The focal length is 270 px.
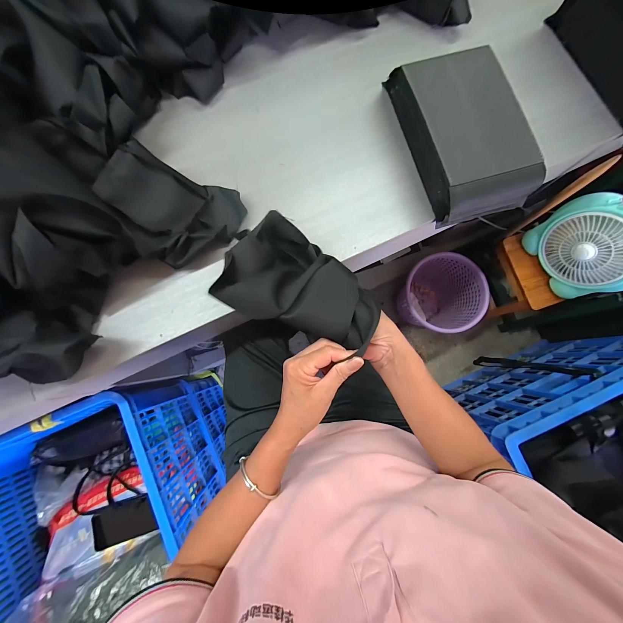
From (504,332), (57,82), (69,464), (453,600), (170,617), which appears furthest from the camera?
(504,332)

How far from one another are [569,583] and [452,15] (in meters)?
0.794

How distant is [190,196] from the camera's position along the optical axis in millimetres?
414

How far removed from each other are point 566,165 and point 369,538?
798 mm

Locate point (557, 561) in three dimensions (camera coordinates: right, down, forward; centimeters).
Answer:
(17.1, 17.4, 18.6)

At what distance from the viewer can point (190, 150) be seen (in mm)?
457

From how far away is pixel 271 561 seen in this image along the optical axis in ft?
0.749

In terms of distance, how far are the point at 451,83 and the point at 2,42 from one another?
60.3 centimetres

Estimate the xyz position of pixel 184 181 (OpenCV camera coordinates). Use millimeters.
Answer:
(-195, -200, 412)

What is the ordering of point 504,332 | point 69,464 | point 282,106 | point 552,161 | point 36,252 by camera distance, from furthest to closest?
point 504,332
point 69,464
point 552,161
point 282,106
point 36,252

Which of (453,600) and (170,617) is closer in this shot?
(453,600)

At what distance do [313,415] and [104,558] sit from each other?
2.352 ft

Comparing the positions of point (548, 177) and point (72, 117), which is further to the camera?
point (548, 177)

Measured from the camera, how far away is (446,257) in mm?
949

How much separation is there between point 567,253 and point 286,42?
2.634 ft

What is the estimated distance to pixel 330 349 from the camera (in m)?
0.311

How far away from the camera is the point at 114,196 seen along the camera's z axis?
372 mm

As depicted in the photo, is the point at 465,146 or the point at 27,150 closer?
the point at 27,150

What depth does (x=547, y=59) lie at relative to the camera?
532 millimetres

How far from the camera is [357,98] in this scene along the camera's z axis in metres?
0.488

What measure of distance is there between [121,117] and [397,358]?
1.699 feet

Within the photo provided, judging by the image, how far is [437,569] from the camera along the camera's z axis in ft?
0.655

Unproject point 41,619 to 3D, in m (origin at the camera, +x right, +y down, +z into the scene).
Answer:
(-0.539, 0.613, 0.534)
